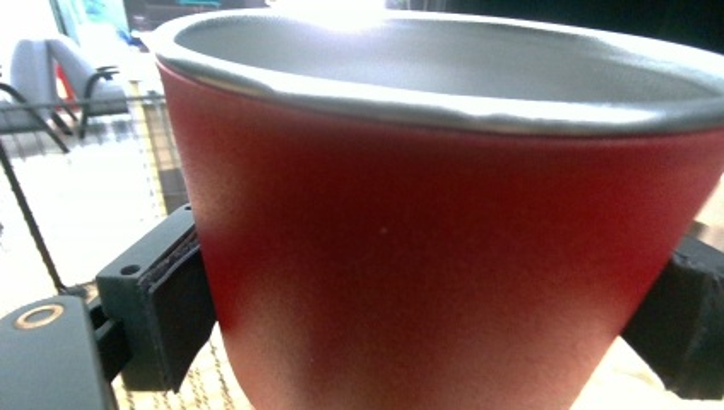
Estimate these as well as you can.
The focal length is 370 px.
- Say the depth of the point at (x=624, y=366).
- roughly 266 millimetres
